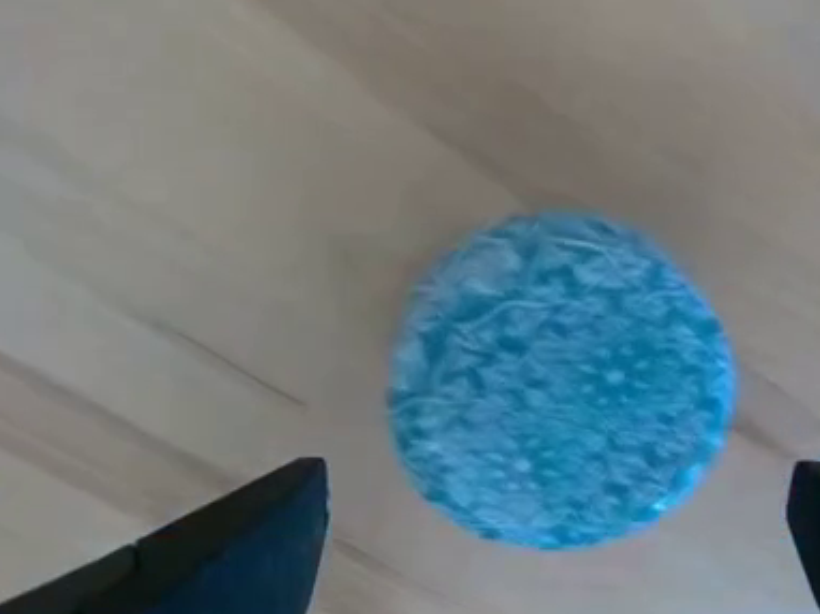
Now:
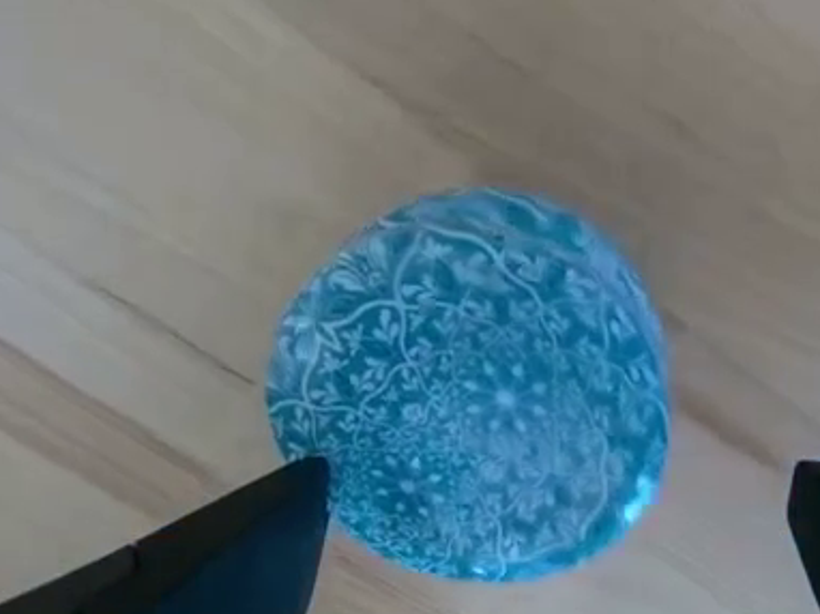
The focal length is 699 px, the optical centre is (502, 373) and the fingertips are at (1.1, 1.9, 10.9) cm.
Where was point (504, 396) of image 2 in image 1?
[613, 375]
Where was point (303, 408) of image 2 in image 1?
[432, 404]
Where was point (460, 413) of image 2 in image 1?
[575, 394]
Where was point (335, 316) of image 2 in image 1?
[471, 317]
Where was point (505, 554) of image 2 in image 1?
[600, 518]
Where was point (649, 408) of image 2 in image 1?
[722, 376]
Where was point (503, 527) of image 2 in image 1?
[604, 491]
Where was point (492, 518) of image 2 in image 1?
[592, 485]
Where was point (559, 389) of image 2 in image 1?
[657, 365]
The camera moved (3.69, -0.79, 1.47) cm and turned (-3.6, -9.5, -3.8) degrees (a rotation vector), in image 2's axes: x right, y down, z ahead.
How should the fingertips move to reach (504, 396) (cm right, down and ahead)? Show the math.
Match in image 1: (613, 375)
Lens distortion: small
Corrected for the turn = (613, 375) rotated by (3.6, 9.5, 3.8) degrees = (738, 342)
Shift in x = 738 - 504 = 234 px
Pixels from centre = 738 - 502 = 236 px
Depth = (focal length * move right - pixels from centre * move ahead) / shift = (699 * 3.69 - 236 * 1.47) / 234 = (2579.31 - 346.92) / 234 = 2232.39 / 234 = 9.5 cm
Right of the camera = (x - centre x) * depth / focal length = (504 - 502) * 9.5 / 699 = 0.0 cm
Down from the camera = (y - centre y) * depth / focal length = (396 - 373) * 9.5 / 699 = 0.3 cm
From the fingertips = (right, down, depth) - fingertips = (0.0, 0.3, 9.5) - (1.1, 1.9, 10.9) = (-1.1, -1.6, -1.4) cm
Between the fingers? no
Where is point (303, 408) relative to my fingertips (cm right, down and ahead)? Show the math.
Match in image 1: (432, 404)
Lens distortion: small
Corrected for the turn = (432, 404) rotated by (3.6, 9.5, 3.8) degrees = (548, 359)
Shift in x = 548 - 303 = 245 px
Pixels from centre = 548 - 502 = 46 px
Depth = (focal length * move right - pixels from centre * move ahead) / shift = (699 * 3.69 - 46 * 1.47) / 245 = (2579.31 - 67.62) / 245 = 2511.69 / 245 = 10.3 cm
Right of the camera = (x - centre x) * depth / focal length = (303 - 502) * 10.3 / 699 = -2.9 cm
Down from the camera = (y - centre y) * depth / focal length = (408 - 373) * 10.3 / 699 = 0.5 cm
From the fingertips = (right, down, depth) - fingertips = (-2.9, 0.5, 10.3) - (1.1, 1.9, 10.9) = (-4.0, -1.4, -0.6) cm
Between the fingers? maybe
